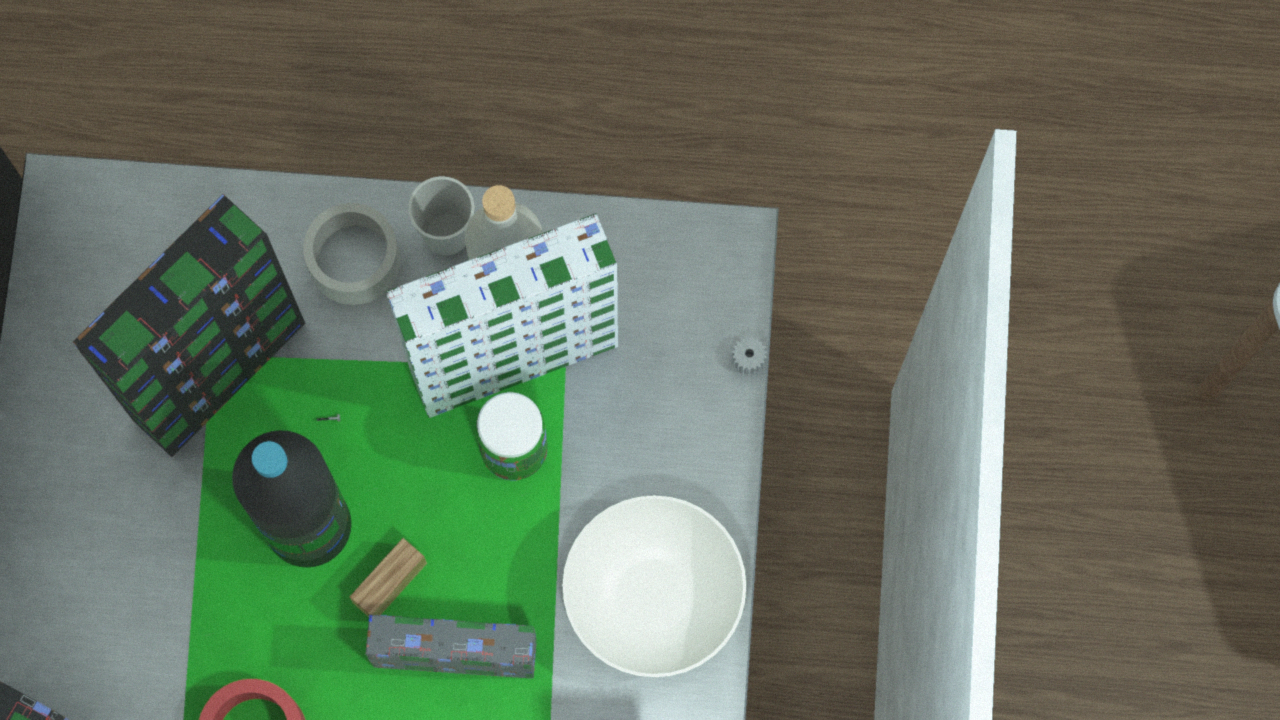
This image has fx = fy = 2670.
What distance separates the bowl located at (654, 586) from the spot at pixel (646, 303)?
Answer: 0.30 metres
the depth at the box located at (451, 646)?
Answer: 2.59 metres
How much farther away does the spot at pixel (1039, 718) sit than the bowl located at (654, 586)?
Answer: 0.75 metres
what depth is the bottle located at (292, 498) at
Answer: 2.46 metres
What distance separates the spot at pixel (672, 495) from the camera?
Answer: 2.72 metres
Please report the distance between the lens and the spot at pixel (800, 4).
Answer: 3.69 metres
